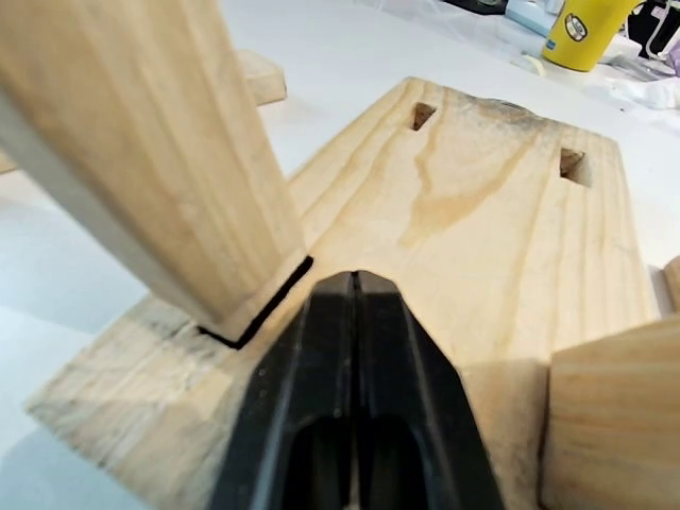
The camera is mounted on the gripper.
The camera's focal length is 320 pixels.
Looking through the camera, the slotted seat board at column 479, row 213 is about 13 centimeters away.
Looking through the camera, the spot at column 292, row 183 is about 12 centimeters away.
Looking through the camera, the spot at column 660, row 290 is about 15 centimeters away.
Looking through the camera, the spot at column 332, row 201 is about 12 centimeters away.
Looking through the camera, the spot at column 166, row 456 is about 7 centimeters away.
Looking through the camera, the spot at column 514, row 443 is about 8 centimeters away.
